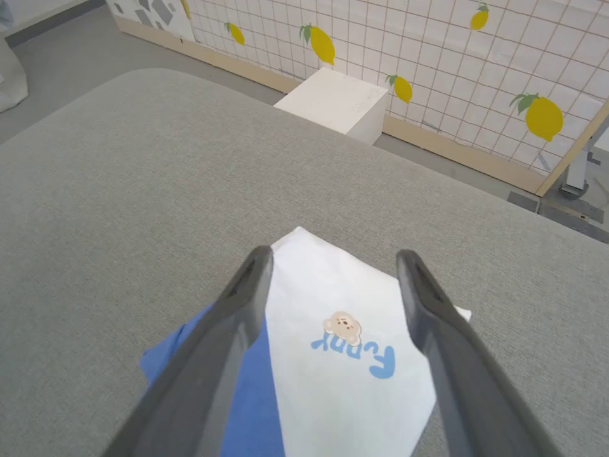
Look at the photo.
Tell me the distance from the viewpoint to pixel column 441, row 269. I need it in millimetres. Number only.

276

Tell me the distance from the camera to pixel column 6, row 235. I need it in millimetres. Number only.

334

Please report the distance between the lens and pixel column 539, row 288. I need it in millimetres. Number only.

263

